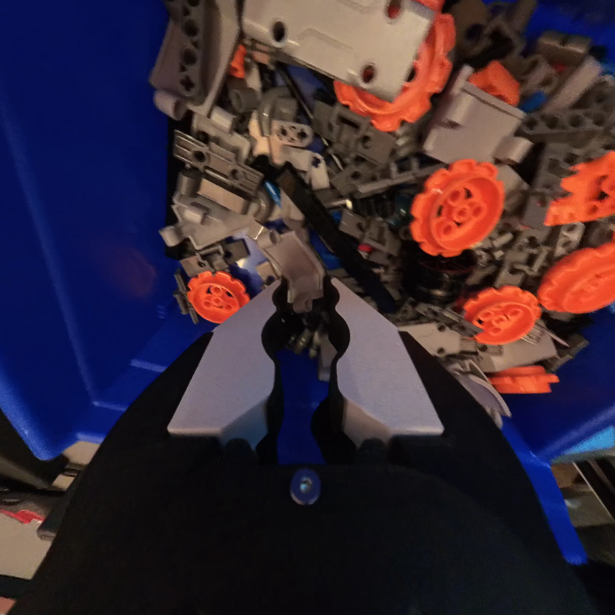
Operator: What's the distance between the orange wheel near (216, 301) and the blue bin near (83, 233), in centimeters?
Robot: Approximately 8 cm.
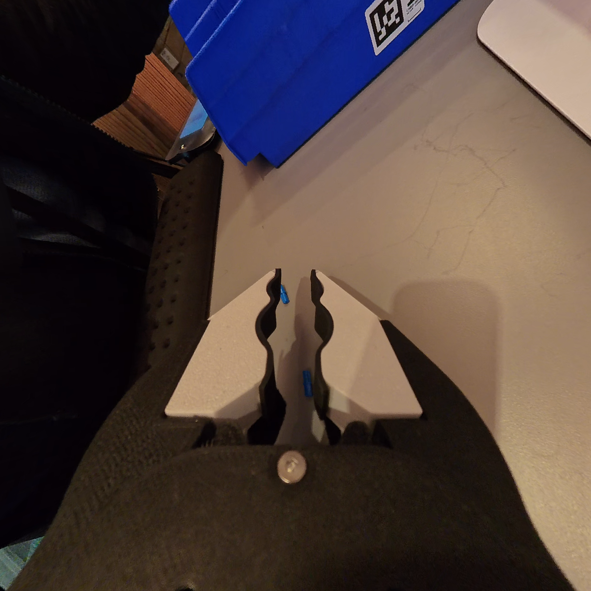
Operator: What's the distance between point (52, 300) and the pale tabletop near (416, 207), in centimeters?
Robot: Approximately 29 cm.
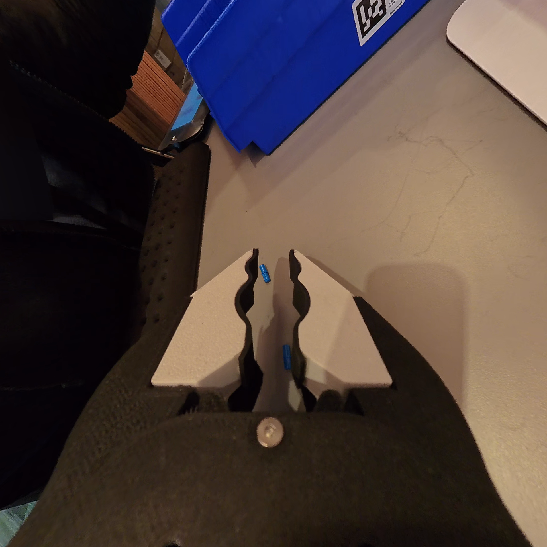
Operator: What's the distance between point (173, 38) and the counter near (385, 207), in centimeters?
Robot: Approximately 35 cm.
